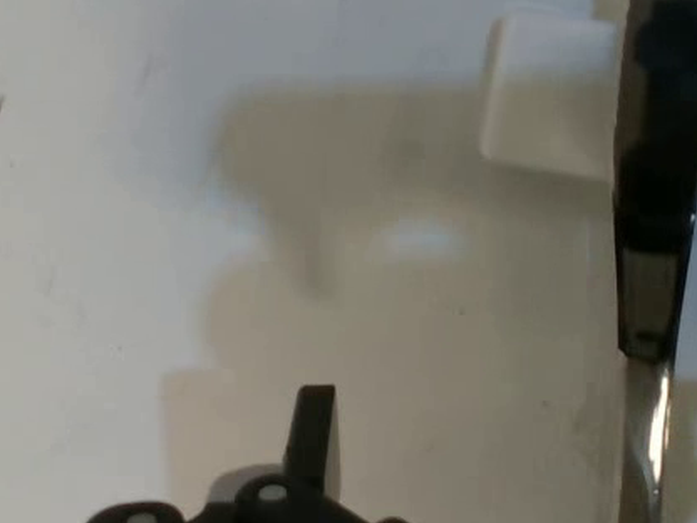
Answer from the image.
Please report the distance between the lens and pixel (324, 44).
22.8 centimeters.
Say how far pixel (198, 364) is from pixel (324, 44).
8.3 centimeters.
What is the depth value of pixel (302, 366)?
24.1 centimeters.
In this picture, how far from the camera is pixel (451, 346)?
23.1 centimeters.
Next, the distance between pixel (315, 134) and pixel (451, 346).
5.8 centimeters.
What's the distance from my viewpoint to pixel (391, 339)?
23.5 centimeters.
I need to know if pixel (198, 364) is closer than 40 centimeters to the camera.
Yep.
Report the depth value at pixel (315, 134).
23.2 centimeters.
